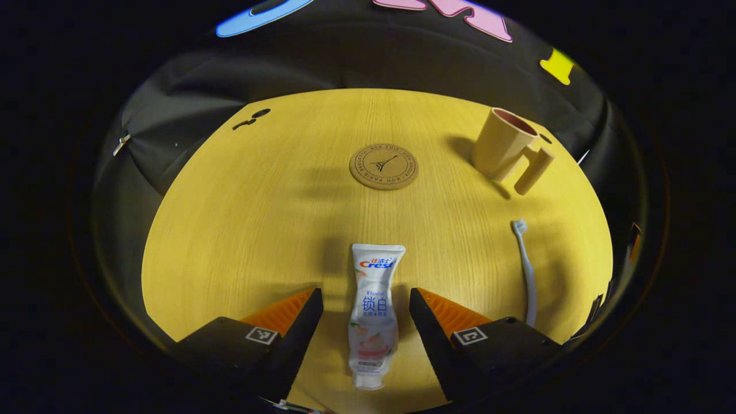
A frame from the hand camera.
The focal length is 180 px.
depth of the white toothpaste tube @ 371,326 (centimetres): 11.8
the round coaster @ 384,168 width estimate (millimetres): 89
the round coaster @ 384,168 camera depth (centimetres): 22.7
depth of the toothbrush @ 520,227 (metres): 0.181
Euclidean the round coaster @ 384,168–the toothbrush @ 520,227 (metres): 0.205
